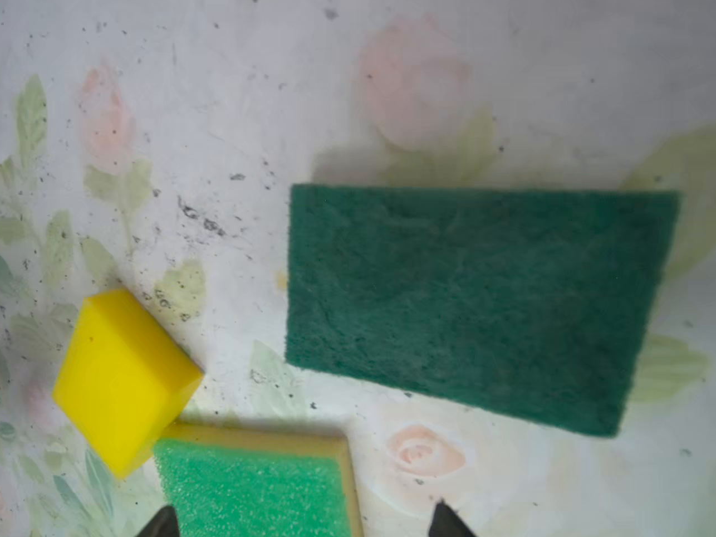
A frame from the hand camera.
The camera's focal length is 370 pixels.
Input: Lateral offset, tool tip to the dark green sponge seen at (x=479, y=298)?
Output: right 5.8 centimeters
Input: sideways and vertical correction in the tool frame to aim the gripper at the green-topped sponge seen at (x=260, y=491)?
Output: left 2.3 centimeters; down 7.3 centimeters
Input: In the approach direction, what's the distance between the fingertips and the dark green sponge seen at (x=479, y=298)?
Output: 5.2 centimeters
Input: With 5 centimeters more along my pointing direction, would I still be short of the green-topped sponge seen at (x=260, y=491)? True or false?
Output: true
